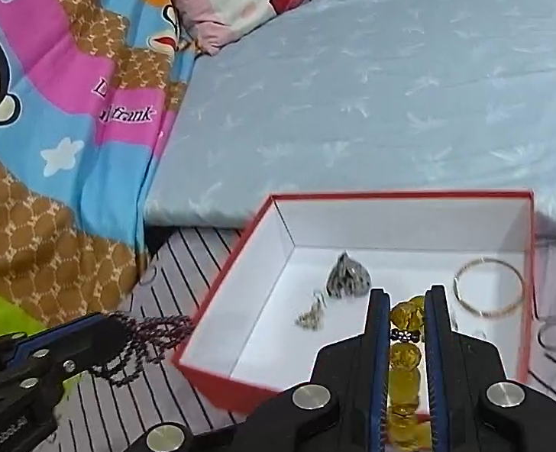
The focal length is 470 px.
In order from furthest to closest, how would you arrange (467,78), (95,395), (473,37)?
(473,37) > (467,78) > (95,395)

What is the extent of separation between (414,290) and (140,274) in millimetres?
332

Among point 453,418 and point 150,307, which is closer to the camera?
point 453,418

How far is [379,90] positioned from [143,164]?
31.5 cm

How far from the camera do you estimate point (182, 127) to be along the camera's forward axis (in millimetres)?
677

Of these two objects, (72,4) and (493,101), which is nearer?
(493,101)

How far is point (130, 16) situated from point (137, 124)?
0.918 ft

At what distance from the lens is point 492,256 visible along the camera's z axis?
1.179ft

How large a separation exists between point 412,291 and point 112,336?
24.2 centimetres

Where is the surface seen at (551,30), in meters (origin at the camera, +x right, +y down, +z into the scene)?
(0.385, -0.286, 0.560)

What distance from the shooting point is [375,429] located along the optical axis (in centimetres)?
7.4

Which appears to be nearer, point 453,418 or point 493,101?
point 453,418

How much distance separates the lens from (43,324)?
0.489 metres

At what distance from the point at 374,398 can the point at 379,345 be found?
0.053 feet

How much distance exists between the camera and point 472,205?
0.341 meters

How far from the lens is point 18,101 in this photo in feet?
1.872

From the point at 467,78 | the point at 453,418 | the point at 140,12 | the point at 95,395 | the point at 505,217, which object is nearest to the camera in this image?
the point at 453,418

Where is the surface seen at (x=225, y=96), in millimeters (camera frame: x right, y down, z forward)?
(-85, -193, 706)

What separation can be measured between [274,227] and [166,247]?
0.554 feet

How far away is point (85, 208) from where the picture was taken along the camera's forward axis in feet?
1.862

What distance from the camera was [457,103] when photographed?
0.486 meters

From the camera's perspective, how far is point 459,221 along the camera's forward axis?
357 millimetres

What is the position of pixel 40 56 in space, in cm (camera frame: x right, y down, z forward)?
(-37.1, -23.3, 61.2)
